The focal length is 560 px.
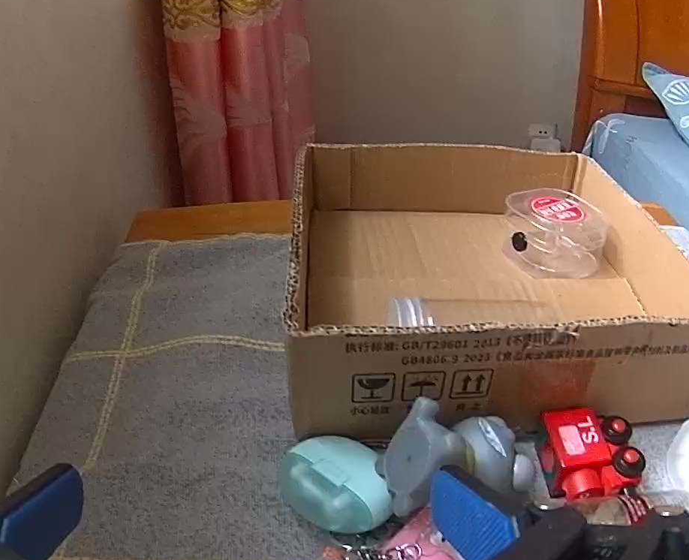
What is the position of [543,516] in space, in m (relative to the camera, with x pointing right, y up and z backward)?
(0.039, -0.042, -0.093)

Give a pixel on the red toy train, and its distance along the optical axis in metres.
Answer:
[591, 453], 0.248 metres

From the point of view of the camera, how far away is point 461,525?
0.117m

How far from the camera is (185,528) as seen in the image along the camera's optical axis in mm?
239

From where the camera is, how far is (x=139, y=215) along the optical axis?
0.512m

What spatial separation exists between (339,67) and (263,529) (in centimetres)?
123.2

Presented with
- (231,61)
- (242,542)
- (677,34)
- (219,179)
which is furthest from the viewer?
(677,34)

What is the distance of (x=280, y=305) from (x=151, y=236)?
17.3cm

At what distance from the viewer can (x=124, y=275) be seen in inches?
16.37

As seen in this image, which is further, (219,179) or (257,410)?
(219,179)

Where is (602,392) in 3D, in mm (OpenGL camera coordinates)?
(139, -55, -271)

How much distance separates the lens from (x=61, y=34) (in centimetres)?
38.2

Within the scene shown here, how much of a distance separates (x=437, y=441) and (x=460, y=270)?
0.645 ft

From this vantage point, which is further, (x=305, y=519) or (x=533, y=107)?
(x=533, y=107)

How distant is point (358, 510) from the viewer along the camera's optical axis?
230mm

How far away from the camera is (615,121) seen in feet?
3.826

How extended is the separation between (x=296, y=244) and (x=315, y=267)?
0.083 metres

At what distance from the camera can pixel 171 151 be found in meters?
0.752

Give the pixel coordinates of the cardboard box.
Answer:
(504, 314)
